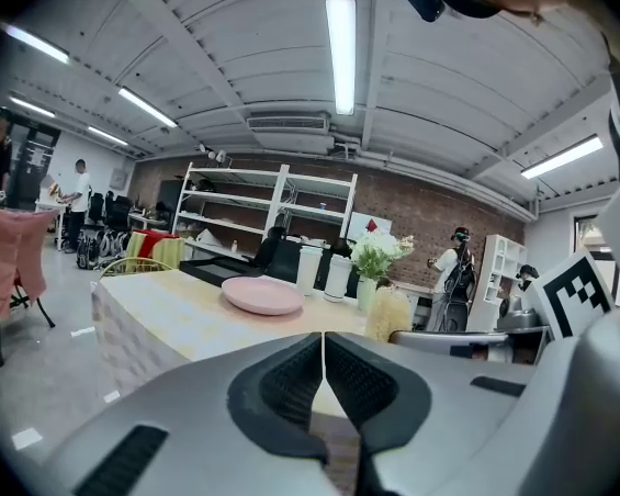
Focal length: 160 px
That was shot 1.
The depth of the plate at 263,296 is 0.51 m.
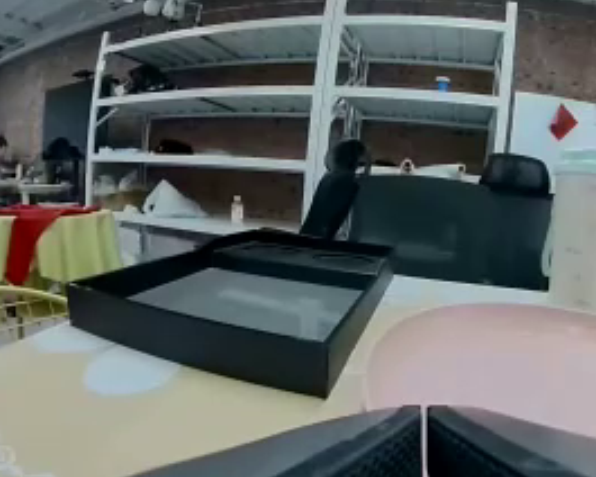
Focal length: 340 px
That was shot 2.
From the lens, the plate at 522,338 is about 0.23 m away.
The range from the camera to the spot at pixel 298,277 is 0.40 m.
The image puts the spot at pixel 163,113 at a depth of 3.01 m.
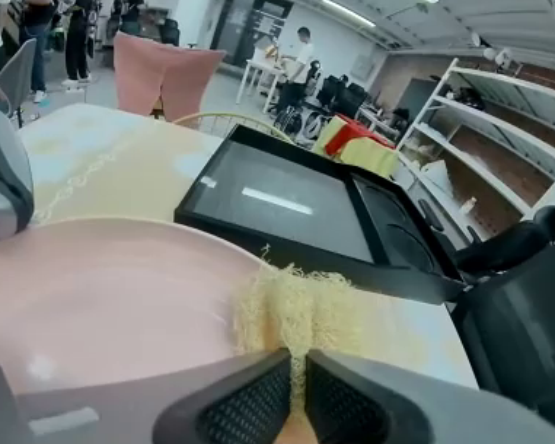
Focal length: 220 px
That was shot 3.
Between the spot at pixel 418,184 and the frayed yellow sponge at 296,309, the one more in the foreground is the frayed yellow sponge at 296,309.
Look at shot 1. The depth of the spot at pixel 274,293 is 0.56 m.
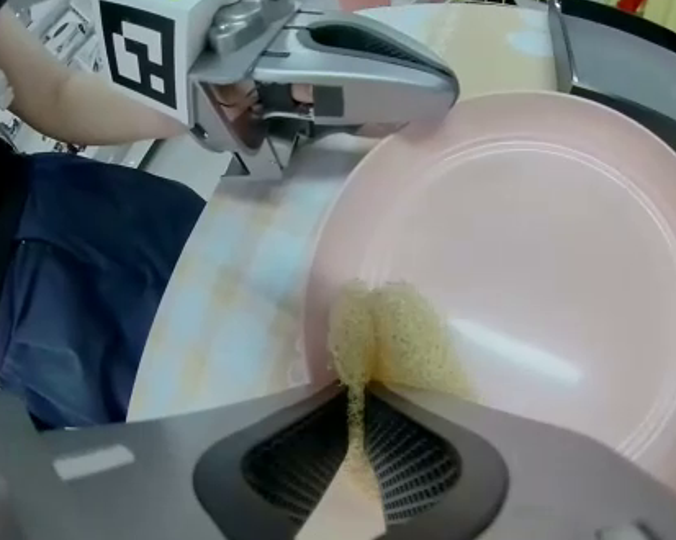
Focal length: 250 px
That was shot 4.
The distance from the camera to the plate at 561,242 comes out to 0.11 m.
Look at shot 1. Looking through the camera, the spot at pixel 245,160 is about 3.07 m away.
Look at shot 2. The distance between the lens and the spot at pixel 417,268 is 1.24 m.
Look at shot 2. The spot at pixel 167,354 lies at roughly 0.23 m from the camera.
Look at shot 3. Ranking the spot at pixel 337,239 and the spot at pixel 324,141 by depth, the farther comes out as the spot at pixel 324,141.
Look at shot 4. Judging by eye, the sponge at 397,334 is 0.11 m from the camera.
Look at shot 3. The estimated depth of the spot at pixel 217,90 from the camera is 3.82 m.
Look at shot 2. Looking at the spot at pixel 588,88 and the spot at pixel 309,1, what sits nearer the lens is the spot at pixel 588,88.
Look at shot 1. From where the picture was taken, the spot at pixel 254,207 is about 2.93 m away.
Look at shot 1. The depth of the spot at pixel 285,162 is 2.90 m.
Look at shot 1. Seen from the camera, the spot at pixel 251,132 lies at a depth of 2.47 m.
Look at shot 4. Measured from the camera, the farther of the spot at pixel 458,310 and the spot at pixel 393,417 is the spot at pixel 458,310.
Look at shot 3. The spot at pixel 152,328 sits 0.11 m from the camera.
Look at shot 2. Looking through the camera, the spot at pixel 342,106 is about 2.16 m away.
